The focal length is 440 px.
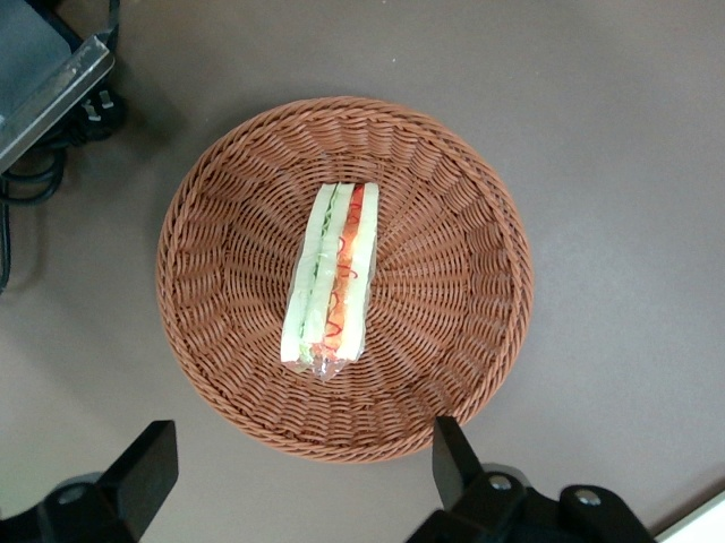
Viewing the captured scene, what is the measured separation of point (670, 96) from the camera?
1.151 feet

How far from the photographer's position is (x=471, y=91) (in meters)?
0.357

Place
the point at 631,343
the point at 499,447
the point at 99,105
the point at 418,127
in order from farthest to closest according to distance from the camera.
the point at 499,447 → the point at 631,343 → the point at 99,105 → the point at 418,127

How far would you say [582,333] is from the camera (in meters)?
0.394

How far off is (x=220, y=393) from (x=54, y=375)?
7.52 inches

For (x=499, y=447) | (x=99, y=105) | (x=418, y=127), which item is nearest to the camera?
(x=418, y=127)

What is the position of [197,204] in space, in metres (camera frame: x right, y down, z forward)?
(-0.129, -0.056, 0.337)

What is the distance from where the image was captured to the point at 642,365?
39.8 cm

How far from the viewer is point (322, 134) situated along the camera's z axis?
0.333 m

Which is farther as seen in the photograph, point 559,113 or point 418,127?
point 559,113

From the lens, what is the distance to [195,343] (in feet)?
1.198

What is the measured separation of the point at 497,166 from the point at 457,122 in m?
0.050

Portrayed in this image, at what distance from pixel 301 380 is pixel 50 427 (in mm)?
268

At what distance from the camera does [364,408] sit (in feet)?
1.319

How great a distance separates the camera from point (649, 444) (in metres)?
0.414

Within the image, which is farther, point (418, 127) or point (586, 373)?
point (586, 373)

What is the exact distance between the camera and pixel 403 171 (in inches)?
14.16

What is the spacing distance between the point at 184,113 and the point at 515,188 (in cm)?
28.8

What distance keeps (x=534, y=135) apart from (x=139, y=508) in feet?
1.191

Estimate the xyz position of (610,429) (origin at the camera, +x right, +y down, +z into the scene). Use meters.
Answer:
(0.231, 0.144, 0.412)

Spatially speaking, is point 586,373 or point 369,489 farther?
point 369,489

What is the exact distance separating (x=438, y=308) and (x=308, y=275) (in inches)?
5.22

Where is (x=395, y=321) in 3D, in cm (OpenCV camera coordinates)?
(2.6, 3.9, 38.0)
